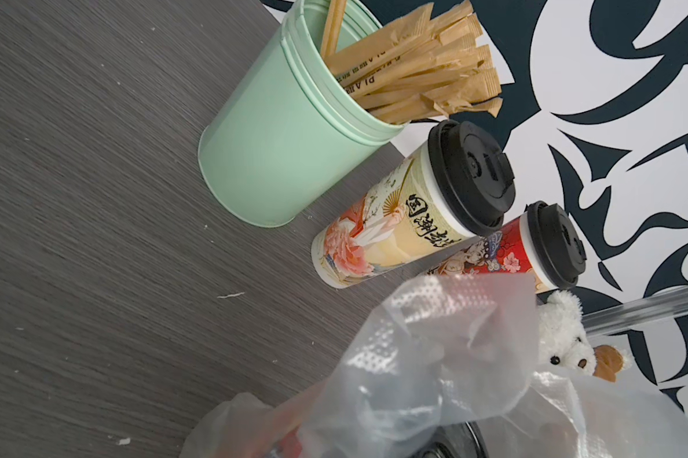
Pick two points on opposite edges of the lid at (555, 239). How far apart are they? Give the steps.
Real size ~ 7.9 cm
Edge pixels: (544, 204), (571, 286)
Size in the image = sqrt((571 - 544)**2 + (286 - 204)**2) = 86 px
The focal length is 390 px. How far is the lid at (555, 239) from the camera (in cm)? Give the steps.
Distance from the camera = focal length * real size / size in the image = 390 * 7.9 / 86 = 35.8 cm
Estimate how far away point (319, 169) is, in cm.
28.3
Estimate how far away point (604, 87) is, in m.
0.500
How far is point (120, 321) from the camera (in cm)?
24.7
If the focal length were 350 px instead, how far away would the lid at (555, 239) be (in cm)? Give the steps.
Distance from the camera = focal length * real size / size in the image = 350 * 7.9 / 86 = 32.2 cm
